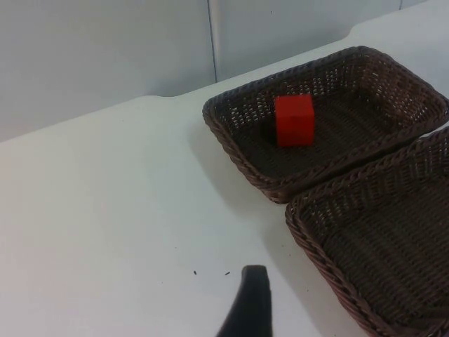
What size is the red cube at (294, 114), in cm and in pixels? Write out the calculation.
True span ≈ 6.7 cm
Edge pixels: (293, 96), (296, 145)
Apparent span = √((296 − 293)² + (145 − 96)²) = 49 px
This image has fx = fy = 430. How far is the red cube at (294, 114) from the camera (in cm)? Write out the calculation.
Depth = focal length × true span / apparent span = 430 × 6.7 / 49 = 58.8 cm
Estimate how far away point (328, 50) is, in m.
0.77
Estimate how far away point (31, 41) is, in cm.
58.4
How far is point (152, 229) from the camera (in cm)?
53.9
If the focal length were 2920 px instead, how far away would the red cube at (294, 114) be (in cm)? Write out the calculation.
Depth = focal length × true span / apparent span = 2920 × 6.7 / 49 = 399.3 cm
